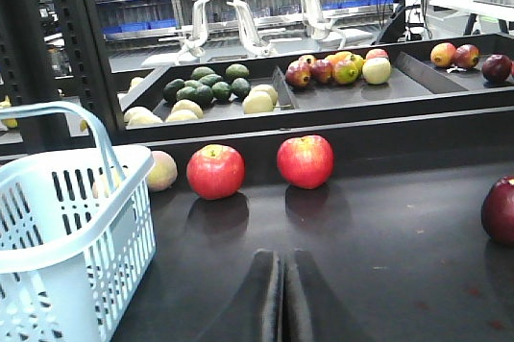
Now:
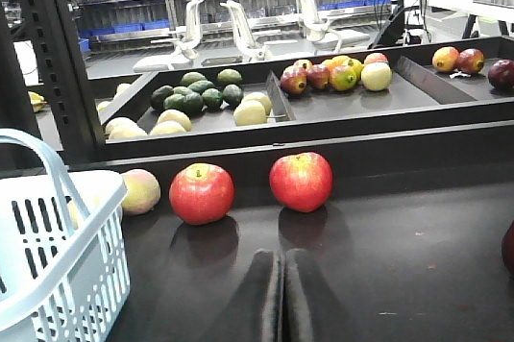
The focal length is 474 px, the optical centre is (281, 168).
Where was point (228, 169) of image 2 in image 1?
[239, 150]
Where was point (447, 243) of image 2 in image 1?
[435, 213]
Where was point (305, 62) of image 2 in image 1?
[309, 58]
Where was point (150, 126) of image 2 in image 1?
[164, 115]
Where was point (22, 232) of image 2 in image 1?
[60, 200]
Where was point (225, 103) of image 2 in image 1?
[233, 95]
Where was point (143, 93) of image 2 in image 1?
[157, 86]
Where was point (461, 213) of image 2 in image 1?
[449, 189]
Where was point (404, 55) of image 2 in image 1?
[404, 51]
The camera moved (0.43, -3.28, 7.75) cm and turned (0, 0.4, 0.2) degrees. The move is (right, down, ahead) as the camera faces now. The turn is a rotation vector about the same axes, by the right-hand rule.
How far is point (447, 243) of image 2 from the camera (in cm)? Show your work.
In image 1: (435, 213)
Lens distortion: small
Without the rotation = (435, 213) rotated by (0, -0.4, -0.2) degrees = (432, 212)
Disparity in y = 212 - 243 = -31 px
Pixels from centre = 212 - 168 = 44 px
Depth = (focal length × move down - pixels from centre × move ahead) / disparity = (474 × (-3.28) - 44 × 7.75) / (-31) = (-1554.72 - 341) / (-31) = -1895.72 / (-31) = 61.2 cm
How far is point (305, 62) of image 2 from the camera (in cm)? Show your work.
In image 1: (309, 58)
Lens distortion: small
Without the rotation = (309, 58) rotated by (0, -0.4, -0.2) degrees = (305, 58)
Disparity in y = 58 - 62 = -4 px, too small to triangulate
Depth by eye ≈ 149.3 cm
